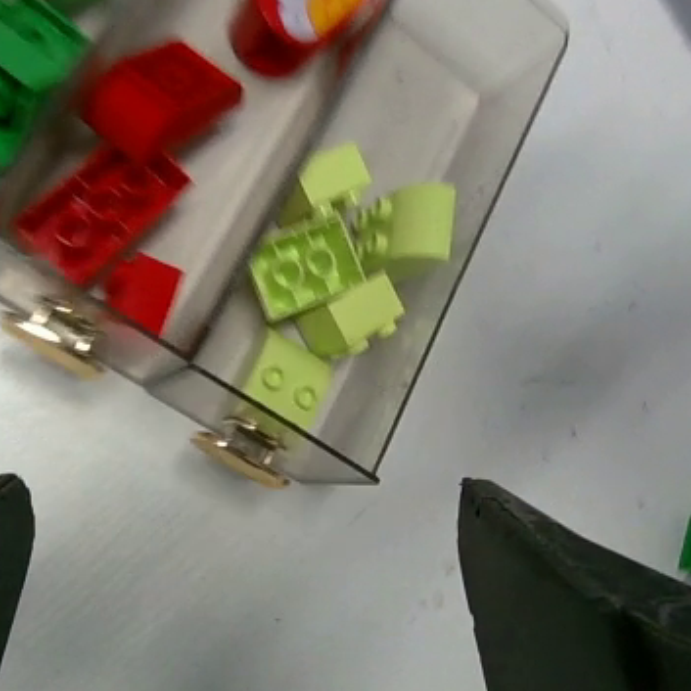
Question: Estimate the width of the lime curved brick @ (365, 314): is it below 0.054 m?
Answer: Yes.

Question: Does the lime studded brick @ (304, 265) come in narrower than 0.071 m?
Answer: Yes.

